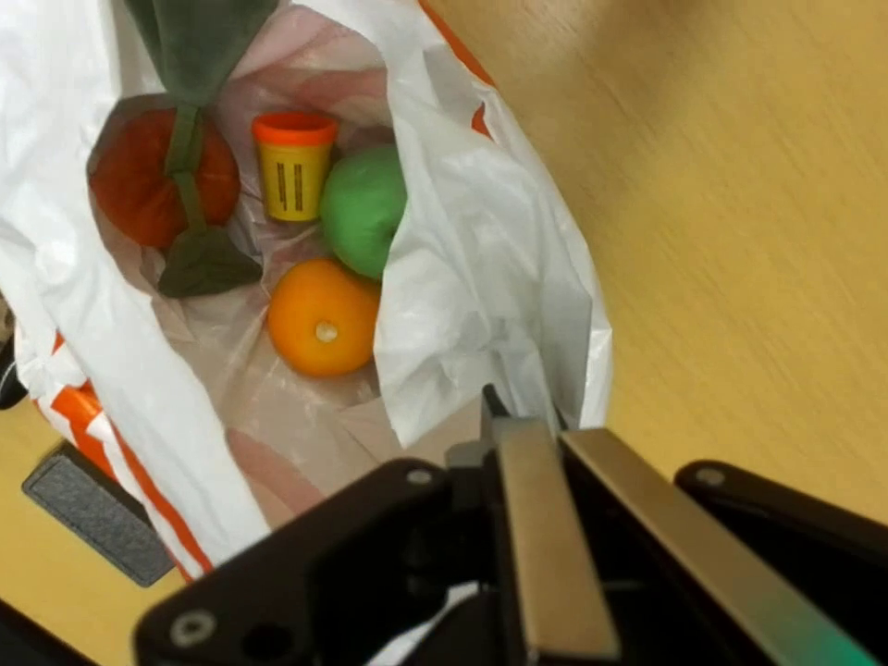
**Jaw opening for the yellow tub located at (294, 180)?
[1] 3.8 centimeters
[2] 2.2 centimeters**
[1] 3.8 centimeters

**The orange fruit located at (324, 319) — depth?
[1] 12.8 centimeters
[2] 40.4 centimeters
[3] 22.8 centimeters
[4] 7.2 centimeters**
[2] 40.4 centimeters

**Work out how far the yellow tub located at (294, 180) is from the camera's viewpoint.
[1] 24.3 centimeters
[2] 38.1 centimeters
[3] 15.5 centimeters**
[2] 38.1 centimeters

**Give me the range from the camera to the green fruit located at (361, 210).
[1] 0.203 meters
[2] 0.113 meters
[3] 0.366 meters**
[3] 0.366 meters

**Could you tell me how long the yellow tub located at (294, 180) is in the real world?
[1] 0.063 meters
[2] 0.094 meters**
[1] 0.063 meters

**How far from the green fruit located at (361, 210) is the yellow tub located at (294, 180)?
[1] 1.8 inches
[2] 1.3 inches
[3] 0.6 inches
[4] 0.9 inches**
[1] 1.8 inches

